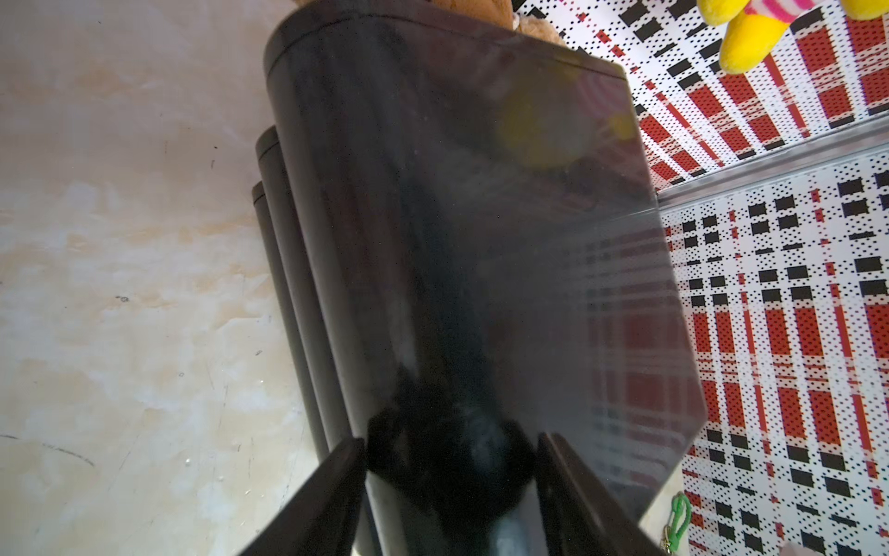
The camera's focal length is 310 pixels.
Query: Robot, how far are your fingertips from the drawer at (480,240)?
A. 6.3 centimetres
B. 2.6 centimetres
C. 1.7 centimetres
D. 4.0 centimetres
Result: A. 6.3 centimetres
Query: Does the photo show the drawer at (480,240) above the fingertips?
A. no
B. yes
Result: B. yes
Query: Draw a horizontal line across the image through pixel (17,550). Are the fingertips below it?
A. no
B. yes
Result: A. no
